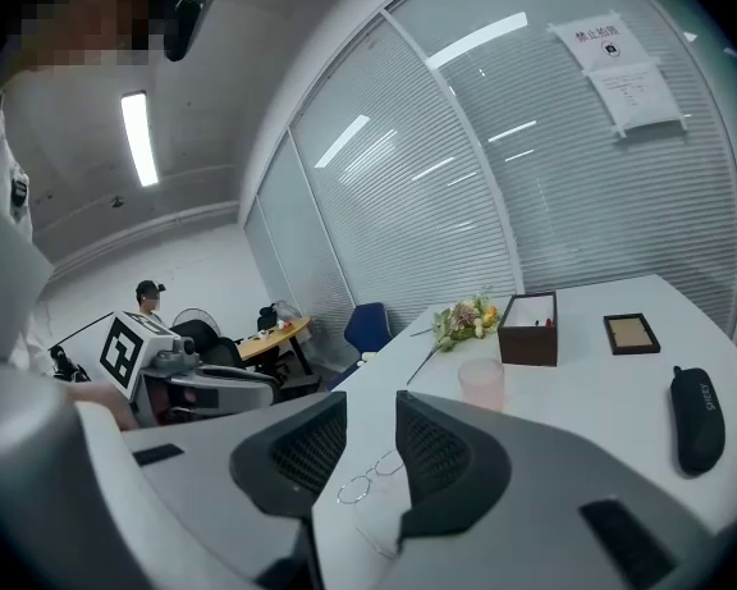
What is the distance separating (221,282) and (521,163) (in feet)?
11.752

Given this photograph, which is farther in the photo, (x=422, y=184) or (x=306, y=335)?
(x=306, y=335)

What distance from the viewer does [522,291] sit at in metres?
0.662

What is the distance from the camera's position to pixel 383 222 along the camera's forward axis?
3.384 feet

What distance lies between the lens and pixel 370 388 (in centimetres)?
50.3

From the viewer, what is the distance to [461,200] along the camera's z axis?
72.4 cm

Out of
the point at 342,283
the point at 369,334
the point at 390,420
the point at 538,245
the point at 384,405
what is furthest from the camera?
the point at 342,283

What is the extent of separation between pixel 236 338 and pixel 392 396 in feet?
10.277

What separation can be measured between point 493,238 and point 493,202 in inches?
5.65

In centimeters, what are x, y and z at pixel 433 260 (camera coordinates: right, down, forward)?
(31.6, -17.1, 91.7)

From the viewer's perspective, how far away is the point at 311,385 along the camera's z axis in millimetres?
832

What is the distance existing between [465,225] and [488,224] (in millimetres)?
98

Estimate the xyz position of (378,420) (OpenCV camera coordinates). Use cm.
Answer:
(2.0, 27.3, 37.7)

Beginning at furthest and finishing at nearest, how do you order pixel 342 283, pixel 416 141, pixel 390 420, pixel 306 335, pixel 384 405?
pixel 306 335
pixel 342 283
pixel 416 141
pixel 384 405
pixel 390 420

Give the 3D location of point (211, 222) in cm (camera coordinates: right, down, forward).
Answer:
(-258.0, -121.2, 260.4)

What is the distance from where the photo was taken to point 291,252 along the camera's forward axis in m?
1.929

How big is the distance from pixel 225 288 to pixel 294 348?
1.740 meters

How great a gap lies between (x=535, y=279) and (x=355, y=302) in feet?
3.738

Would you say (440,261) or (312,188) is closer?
(440,261)

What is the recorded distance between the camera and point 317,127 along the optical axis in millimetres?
1072

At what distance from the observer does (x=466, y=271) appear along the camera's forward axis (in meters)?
0.821

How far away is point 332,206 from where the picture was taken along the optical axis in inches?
49.75

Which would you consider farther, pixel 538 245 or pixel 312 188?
pixel 312 188
